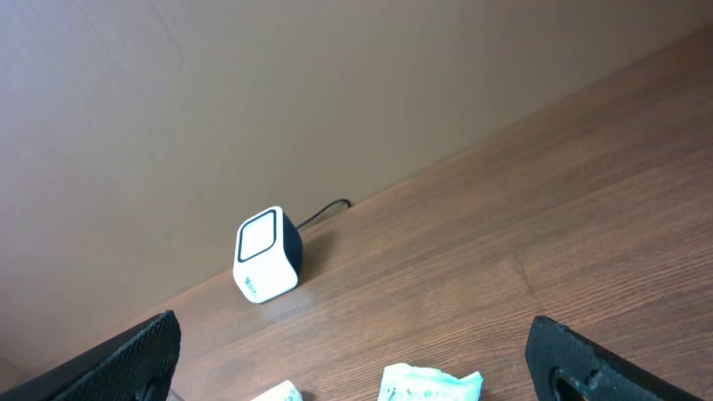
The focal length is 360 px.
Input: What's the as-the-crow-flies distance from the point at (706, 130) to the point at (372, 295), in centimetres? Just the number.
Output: 37
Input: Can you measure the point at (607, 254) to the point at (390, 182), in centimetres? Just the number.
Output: 37
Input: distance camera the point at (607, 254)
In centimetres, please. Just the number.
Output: 29
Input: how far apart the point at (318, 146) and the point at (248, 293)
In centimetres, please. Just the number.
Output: 25
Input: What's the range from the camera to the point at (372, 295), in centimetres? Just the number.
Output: 41
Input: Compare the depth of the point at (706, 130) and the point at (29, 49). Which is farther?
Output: point at (29, 49)
